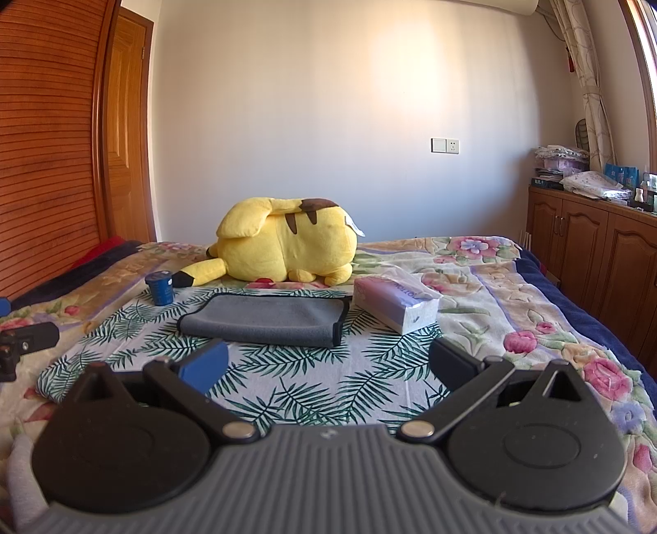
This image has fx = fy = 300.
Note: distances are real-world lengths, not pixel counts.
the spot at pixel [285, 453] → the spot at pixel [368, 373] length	0.38 m
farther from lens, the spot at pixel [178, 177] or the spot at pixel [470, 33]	The spot at pixel [178, 177]
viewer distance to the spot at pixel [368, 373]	0.41 m
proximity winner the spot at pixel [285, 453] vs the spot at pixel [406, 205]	The spot at pixel [285, 453]
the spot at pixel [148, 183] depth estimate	1.74 m
